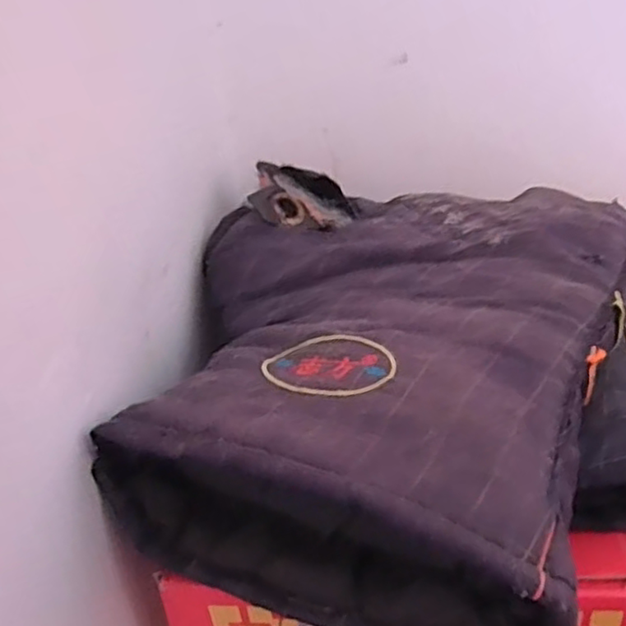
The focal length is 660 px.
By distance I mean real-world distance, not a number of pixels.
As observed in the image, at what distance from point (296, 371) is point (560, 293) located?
0.471ft

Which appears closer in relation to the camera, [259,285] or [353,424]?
[353,424]

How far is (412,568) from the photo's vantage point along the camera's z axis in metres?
0.24

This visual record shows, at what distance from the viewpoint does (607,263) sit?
35.9 centimetres

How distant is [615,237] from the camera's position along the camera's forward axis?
376 millimetres

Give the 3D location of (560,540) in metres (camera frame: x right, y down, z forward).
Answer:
(0.091, 0.084, 0.225)

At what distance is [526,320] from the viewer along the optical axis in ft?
1.02

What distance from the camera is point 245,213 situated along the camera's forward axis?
488mm

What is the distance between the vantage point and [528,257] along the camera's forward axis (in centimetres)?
35.6

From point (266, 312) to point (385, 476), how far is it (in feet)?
0.55

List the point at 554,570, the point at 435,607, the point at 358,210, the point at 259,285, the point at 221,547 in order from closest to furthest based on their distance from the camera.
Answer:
the point at 554,570
the point at 435,607
the point at 221,547
the point at 259,285
the point at 358,210

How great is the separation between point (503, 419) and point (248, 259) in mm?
221

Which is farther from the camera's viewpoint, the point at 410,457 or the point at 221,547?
the point at 221,547

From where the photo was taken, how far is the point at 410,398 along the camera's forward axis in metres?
0.27

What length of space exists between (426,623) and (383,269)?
0.681ft

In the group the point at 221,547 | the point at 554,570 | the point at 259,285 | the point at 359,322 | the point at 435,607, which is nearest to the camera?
the point at 554,570

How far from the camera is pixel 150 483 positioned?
29.4cm

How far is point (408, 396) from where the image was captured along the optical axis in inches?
10.77

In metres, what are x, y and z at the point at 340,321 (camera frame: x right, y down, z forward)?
(0.014, 0.005, 0.337)

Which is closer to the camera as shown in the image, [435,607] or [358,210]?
[435,607]

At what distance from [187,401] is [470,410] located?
0.408 ft

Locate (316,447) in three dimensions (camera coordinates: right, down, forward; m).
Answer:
(0.001, 0.052, 0.253)

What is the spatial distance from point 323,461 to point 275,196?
28.1cm
